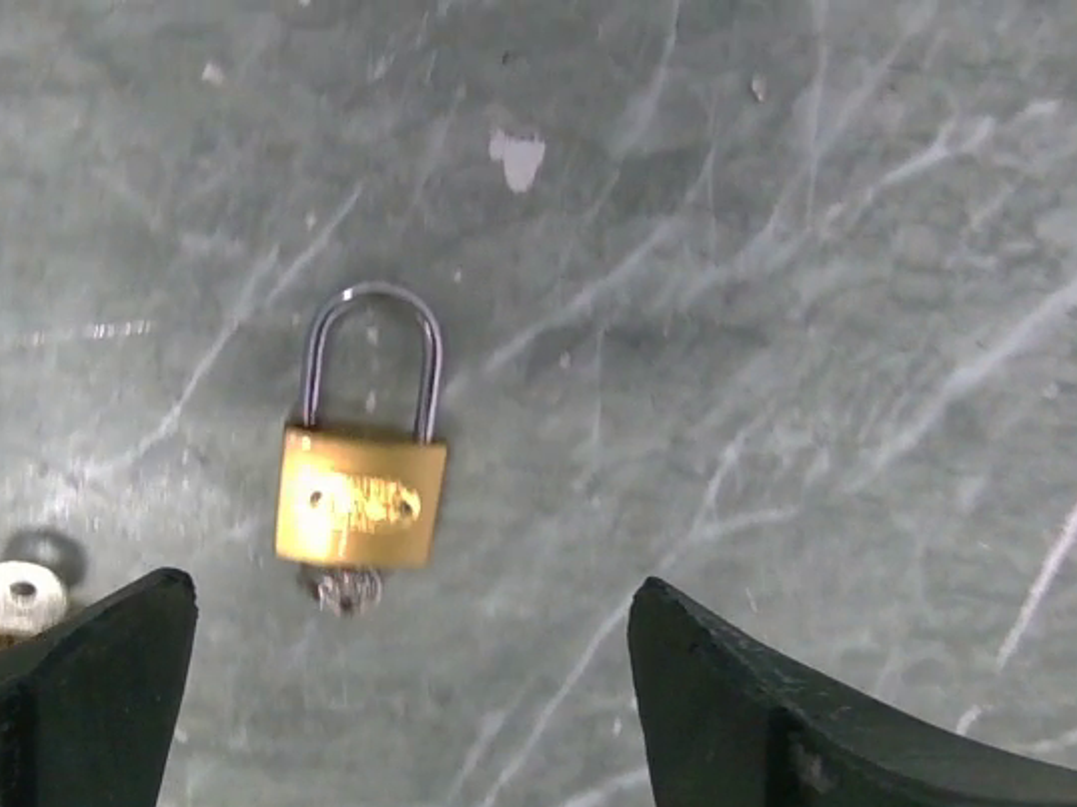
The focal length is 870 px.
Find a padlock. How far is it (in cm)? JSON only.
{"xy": [361, 475], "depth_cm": 19.3}
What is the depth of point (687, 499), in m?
0.220
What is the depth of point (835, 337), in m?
0.208
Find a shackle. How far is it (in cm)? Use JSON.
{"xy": [373, 289], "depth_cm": 19.0}
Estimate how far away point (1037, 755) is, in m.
0.272
